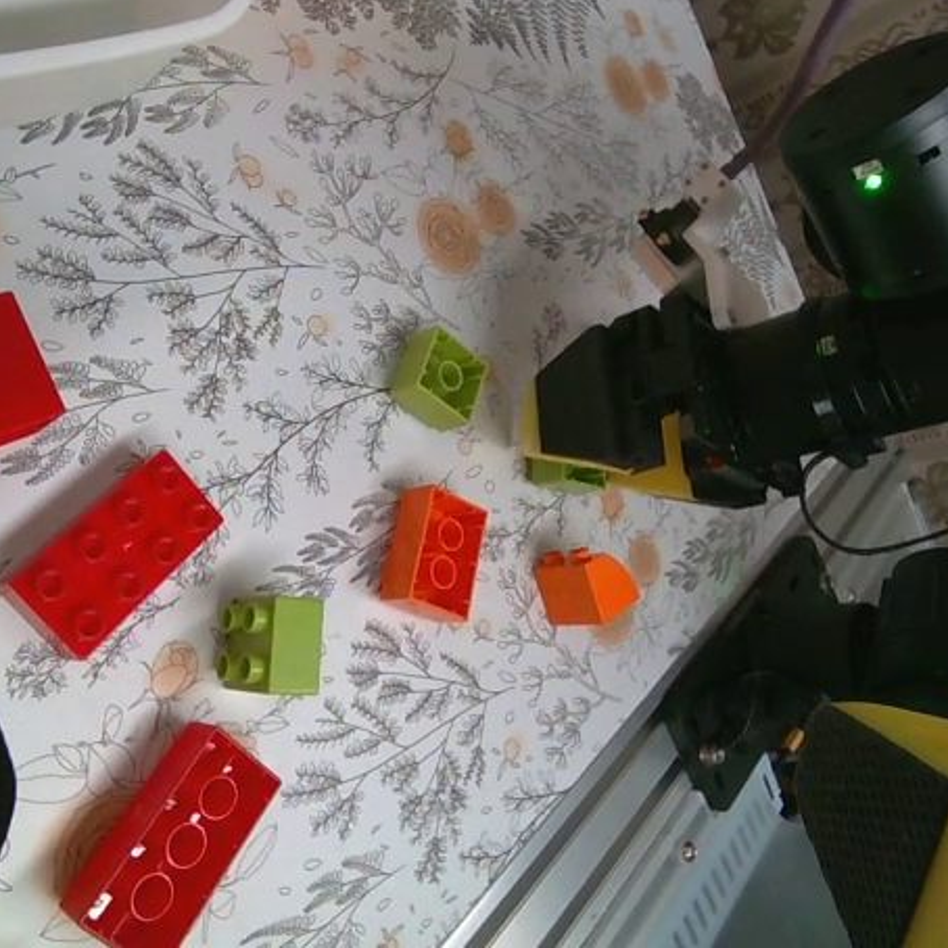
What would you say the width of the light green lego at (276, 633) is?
About 3.4 cm.
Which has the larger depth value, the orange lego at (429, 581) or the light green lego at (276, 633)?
The orange lego.
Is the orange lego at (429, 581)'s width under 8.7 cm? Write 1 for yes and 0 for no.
1
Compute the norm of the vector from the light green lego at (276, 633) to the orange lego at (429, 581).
About 7.7 cm.
